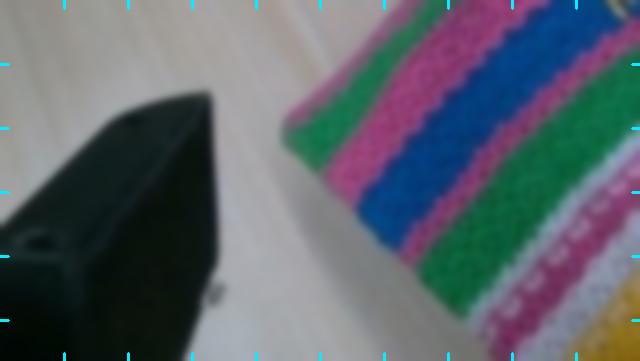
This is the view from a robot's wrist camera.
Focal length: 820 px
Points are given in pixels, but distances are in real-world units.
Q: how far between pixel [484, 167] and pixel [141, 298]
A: 9.1 centimetres.
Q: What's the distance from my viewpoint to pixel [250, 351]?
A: 21.7 centimetres.
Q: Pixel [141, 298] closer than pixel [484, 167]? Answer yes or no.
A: Yes.
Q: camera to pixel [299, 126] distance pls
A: 18.6 centimetres.
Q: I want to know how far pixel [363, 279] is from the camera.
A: 21.3 centimetres.
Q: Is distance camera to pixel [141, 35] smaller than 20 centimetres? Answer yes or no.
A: No.
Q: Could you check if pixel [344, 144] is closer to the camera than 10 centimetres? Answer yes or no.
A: No.
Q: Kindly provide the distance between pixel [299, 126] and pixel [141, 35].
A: 8.8 centimetres.
